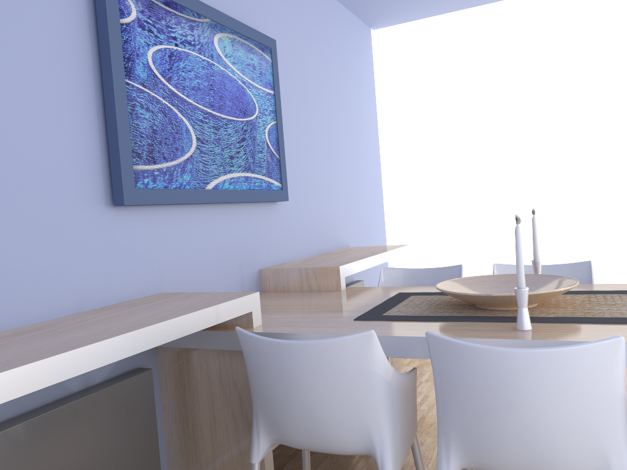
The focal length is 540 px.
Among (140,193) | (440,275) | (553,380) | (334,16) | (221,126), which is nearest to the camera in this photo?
(553,380)

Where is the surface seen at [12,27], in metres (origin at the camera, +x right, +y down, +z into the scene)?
(-0.92, -0.64, 1.66)

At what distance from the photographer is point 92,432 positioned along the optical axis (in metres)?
1.75

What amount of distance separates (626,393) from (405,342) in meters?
0.59

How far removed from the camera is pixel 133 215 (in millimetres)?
2076

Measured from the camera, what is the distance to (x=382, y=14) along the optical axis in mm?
4468

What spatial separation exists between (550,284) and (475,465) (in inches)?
35.7

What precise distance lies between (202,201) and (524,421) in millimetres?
1575

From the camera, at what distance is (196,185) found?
7.63 feet

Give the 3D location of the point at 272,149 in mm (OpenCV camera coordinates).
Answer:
(-223, -465, 2935)

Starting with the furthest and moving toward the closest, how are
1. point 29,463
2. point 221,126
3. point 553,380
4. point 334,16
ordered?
point 334,16 → point 221,126 → point 29,463 → point 553,380

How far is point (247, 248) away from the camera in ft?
9.15

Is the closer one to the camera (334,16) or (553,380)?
(553,380)

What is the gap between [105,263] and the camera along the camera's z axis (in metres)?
1.94

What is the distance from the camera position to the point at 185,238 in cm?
235

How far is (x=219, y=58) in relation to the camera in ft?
8.31

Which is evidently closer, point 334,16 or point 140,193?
point 140,193

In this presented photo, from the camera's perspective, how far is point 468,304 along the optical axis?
207cm

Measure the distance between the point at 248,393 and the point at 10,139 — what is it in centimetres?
115

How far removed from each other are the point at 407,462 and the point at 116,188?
1.66 m

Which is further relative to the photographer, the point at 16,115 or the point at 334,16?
the point at 334,16

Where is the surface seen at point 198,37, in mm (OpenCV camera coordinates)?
(-509, -870, 2392)

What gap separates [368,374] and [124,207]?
114cm
